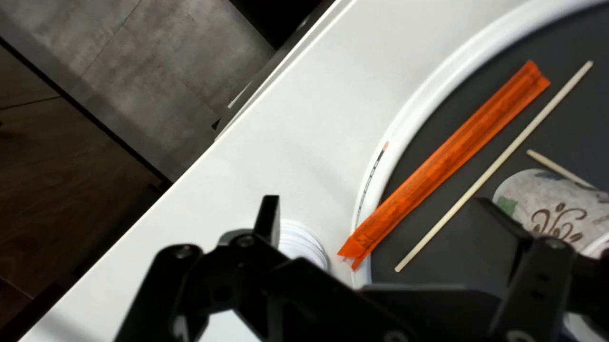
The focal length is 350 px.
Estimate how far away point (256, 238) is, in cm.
11.8
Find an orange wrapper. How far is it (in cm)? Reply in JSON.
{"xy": [447, 162], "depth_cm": 27.5}
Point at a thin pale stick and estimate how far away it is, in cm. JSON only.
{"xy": [495, 167], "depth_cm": 28.2}
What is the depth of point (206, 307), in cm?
11.4
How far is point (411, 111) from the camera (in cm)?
27.3
